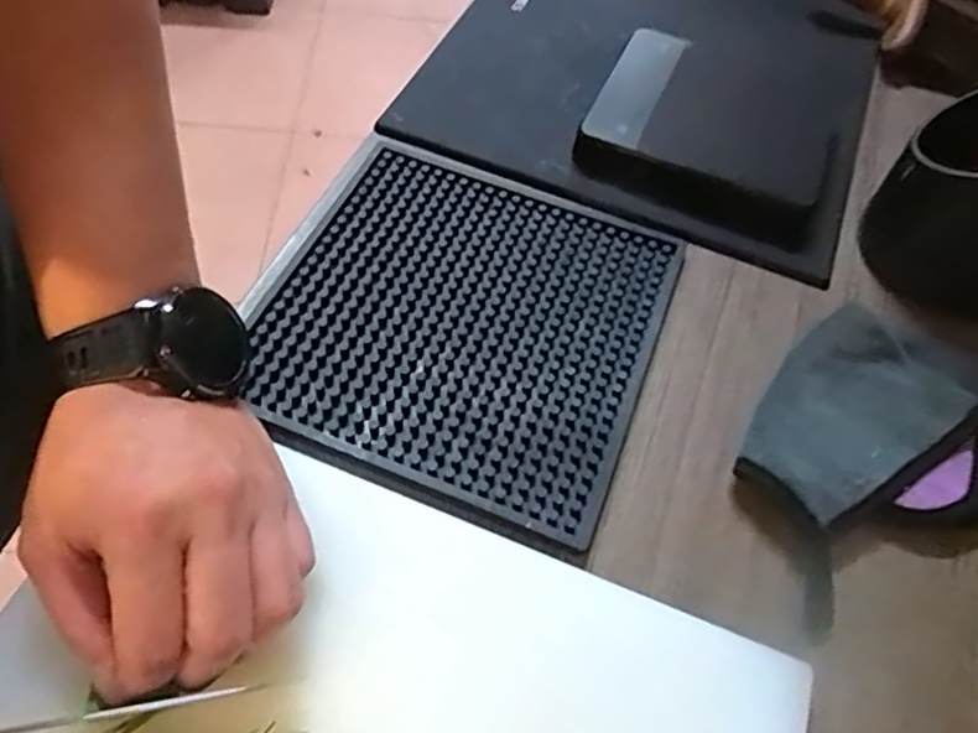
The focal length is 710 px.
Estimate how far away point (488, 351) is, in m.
0.373
